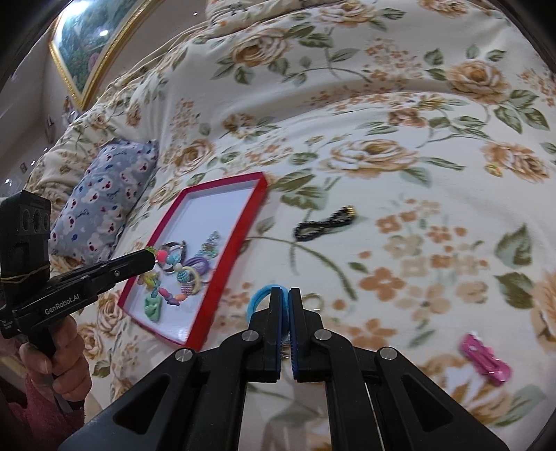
Is the distance from the camera to the spot at column 275, row 402 smaller than the distance from the camera to the spot at column 312, row 375?
(a) No
(b) Yes
(a) No
how far away is the spot at column 198, row 83 from the camera in this shot
(a) 333 mm
(b) 489 mm
(b) 489 mm
depth from camera for the spot at column 206, row 239
(a) 156 mm
(b) 75 mm
(c) 326 mm
(c) 326 mm
Any idea how far the spot at column 232, row 89 is from the spot at column 312, row 375?
(a) 170 mm
(b) 651 mm
(c) 333 mm
(d) 1272 mm
(b) 651 mm
depth check: the spot at column 361, row 283 vs the spot at column 296, row 62, which is farther
(a) the spot at column 361, row 283
(b) the spot at column 296, row 62
(b) the spot at column 296, row 62
Tell me the distance between the camera and the spot at column 232, row 89.
(a) 261 mm
(b) 488 mm
(b) 488 mm
Now find how far the spot at column 296, row 62 is from the spot at column 361, row 283.
(a) 1701 mm
(b) 958 mm
(c) 539 mm
(c) 539 mm
